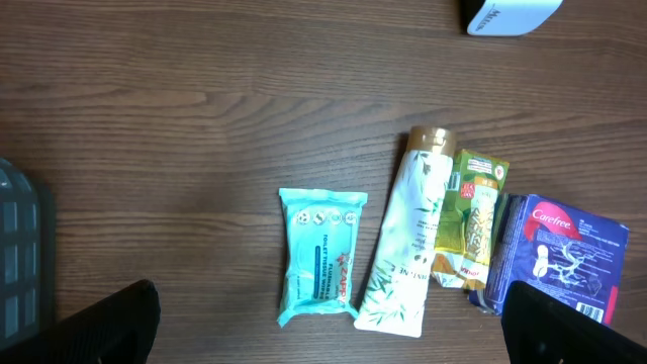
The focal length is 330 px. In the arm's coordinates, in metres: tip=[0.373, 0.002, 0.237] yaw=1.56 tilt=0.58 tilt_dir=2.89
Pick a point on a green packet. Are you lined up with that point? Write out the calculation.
Green packet: at (321, 212)
Where the gripper would land: (287, 241)
Error right in the picture ≈ 0.033 m
Error up in the picture ≈ 0.028 m
Picture right, in the arm's axes = (cos(yaw), sin(yaw)) = (cos(1.56), sin(1.56)) = (0.011, 1.000)
Picture up, in the arm's axes = (-sin(yaw), cos(yaw)) = (-1.000, 0.011)
Move = error right × picture right + error up × picture up = 0.033 × (0.011, 1.000) + 0.028 × (-1.000, 0.011) = (-0.028, 0.033) m
Goal = tip + move = (0.373, 0.002) + (-0.028, 0.033) = (0.345, 0.035) m
Distance to move = √((-0.028)² + 0.033²) = 0.043 m
Lined up (within 0.02 m)? 0.043 ≥ 0.02, so no
